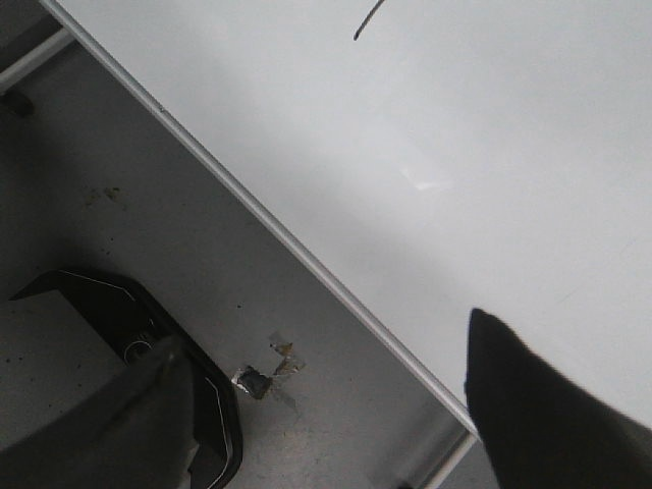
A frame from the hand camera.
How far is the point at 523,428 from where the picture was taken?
8.8 cm

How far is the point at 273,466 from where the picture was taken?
105.3 cm

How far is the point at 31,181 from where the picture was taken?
114.9 cm

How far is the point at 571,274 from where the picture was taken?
32.8 cm

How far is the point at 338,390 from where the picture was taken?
109.7 cm

